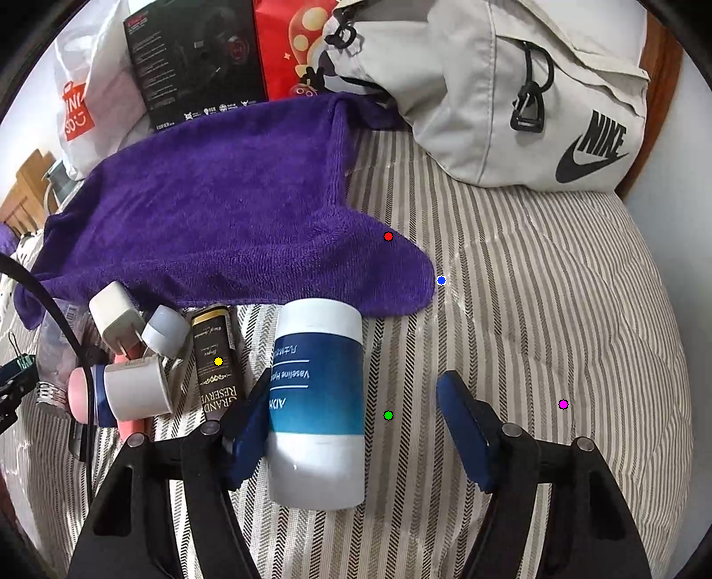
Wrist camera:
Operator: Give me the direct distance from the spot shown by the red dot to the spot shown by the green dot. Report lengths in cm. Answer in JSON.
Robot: {"value_cm": 8.0}
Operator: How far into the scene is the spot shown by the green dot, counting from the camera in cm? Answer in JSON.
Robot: {"value_cm": 11.2}
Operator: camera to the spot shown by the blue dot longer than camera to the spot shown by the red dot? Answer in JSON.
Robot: {"value": true}
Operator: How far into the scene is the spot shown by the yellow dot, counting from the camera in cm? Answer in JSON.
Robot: {"value_cm": 11.3}
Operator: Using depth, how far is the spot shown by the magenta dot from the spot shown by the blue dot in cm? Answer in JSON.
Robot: {"value_cm": 9.9}
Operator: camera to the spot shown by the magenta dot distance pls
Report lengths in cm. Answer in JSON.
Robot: {"value_cm": 11.0}
